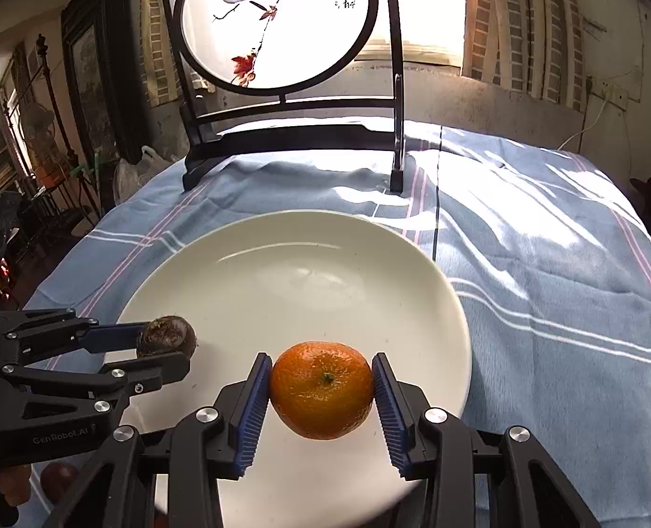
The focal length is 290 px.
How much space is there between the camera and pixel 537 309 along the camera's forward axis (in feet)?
0.655

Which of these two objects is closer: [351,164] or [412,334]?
[412,334]

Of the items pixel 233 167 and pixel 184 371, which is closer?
pixel 184 371

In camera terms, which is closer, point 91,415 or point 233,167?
point 91,415

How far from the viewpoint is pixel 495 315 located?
193 millimetres

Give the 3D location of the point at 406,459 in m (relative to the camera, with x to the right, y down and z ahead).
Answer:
(0.022, 0.051, 0.061)

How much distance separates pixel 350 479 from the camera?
0.120m

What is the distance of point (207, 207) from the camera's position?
1.167 feet

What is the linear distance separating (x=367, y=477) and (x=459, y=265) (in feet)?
0.595

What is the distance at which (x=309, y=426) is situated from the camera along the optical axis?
9.6 cm

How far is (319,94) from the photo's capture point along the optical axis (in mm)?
1004

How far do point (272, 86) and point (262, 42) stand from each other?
7.5 cm

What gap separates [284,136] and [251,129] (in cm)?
6.3

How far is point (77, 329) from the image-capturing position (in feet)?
0.427

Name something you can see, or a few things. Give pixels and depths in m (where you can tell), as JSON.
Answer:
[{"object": "blue striped tablecloth", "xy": [557, 273], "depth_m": 0.226}, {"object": "brown fruit", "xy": [166, 339], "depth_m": 0.155}, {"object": "mandarin", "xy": [321, 389], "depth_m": 0.100}, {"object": "round painted screen", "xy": [279, 28]}]

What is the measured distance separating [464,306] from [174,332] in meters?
0.201

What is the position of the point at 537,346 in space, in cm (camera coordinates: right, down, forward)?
(16.5, 6.0, 17.4)

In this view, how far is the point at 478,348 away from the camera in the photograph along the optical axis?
0.553ft
